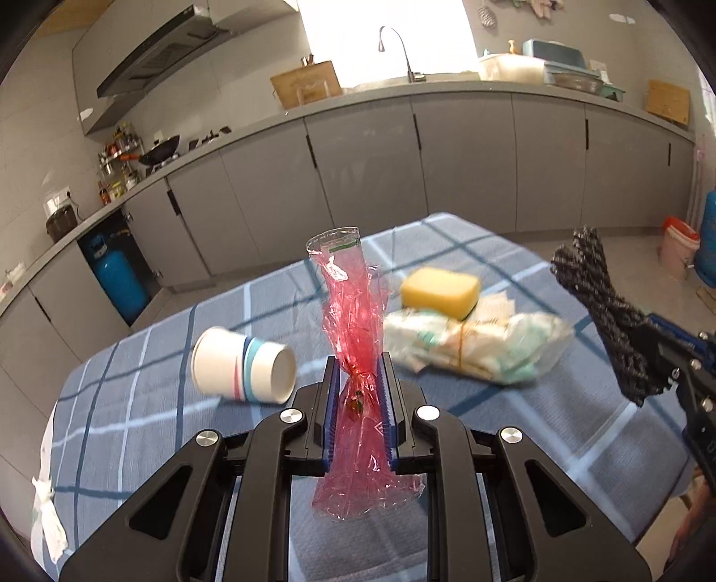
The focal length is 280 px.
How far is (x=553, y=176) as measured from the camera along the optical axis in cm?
92.4

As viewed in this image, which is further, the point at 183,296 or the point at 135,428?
the point at 183,296

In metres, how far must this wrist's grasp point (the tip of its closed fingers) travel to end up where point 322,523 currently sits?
0.130

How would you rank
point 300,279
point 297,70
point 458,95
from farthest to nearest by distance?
point 297,70 → point 458,95 → point 300,279

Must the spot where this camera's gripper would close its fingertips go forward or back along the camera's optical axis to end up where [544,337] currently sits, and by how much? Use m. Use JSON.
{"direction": "forward", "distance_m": 0.032}

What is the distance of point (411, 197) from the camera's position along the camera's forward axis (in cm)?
110.8

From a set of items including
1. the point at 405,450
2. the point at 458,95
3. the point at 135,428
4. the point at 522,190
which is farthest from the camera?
the point at 522,190

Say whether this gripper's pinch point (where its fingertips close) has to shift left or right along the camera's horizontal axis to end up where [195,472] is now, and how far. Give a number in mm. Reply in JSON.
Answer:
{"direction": "left", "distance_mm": 39}

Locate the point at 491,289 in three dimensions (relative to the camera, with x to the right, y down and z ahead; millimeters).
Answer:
(160, -5, 298)

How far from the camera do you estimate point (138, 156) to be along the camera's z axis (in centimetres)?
111.1

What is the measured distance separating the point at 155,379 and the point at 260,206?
105.6 cm

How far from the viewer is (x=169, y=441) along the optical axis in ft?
0.716

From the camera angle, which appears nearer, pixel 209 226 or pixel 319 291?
pixel 319 291

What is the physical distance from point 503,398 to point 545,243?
1.286 meters

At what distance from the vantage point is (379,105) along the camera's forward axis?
87.7 centimetres

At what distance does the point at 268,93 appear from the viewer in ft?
4.234

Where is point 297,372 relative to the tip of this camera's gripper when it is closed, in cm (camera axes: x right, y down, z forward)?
(-5.7, 4.4, 13.5)

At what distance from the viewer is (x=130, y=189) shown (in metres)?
1.150

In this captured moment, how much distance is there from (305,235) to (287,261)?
0.624ft

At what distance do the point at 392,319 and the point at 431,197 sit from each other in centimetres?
100.2

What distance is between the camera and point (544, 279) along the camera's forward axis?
0.933 feet

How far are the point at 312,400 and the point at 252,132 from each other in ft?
3.986

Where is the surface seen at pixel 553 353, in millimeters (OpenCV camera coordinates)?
(150, 45, 167)

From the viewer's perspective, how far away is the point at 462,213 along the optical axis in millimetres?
1121

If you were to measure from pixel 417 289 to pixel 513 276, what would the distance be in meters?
0.150

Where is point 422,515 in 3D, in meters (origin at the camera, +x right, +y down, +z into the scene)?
(0.046, 0.149, 0.139)

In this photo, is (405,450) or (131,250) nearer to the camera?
(405,450)
